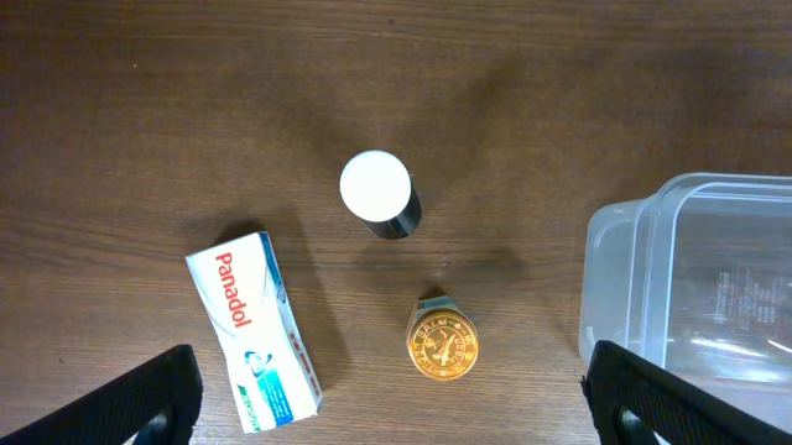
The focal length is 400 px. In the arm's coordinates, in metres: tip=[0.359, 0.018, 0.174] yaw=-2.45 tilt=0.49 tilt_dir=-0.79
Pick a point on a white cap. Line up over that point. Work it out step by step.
White cap: at (376, 192)
Where the gripper would land: (407, 280)
Error right in the image ≈ -0.012 m
Error up in the image ≈ 0.050 m
Image right, in the arm's axes = (cos(yaw), sin(yaw)) = (cos(-2.45), sin(-2.45)) = (-0.770, -0.638)
Image up, in the arm's axes = (-sin(yaw), cos(yaw)) = (0.638, -0.770)
Move = error right × image right + error up × image up = -0.012 × (-0.770, -0.638) + 0.050 × (0.638, -0.770) = (0.041, -0.031) m
Target = tip + move = (0.359, 0.018) + (0.041, -0.031) = (0.400, -0.013) m
Distance to move = √(0.041² + (-0.031)²) = 0.051 m
Already lined up (within 0.02 m)? 0.051 ≥ 0.02, so no
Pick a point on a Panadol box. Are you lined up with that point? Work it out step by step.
Panadol box: at (254, 328)
Where the gripper would land: (407, 280)
Error right in the image ≈ -0.095 m
Error up in the image ≈ -0.027 m
Image right, in the arm's axes = (cos(yaw), sin(yaw)) = (cos(-2.45), sin(-2.45)) = (-0.770, -0.638)
Image up, in the arm's axes = (-sin(yaw), cos(yaw)) = (0.638, -0.770)
Move = error right × image right + error up × image up = -0.095 × (-0.770, -0.638) + (-0.027) × (0.638, -0.770) = (0.056, 0.081) m
Target = tip + move = (0.359, 0.018) + (0.056, 0.081) = (0.415, 0.099) m
Distance to move = √(0.056² + 0.081²) = 0.098 m
Lined up (within 0.02 m)? 0.098 ≥ 0.02, so no
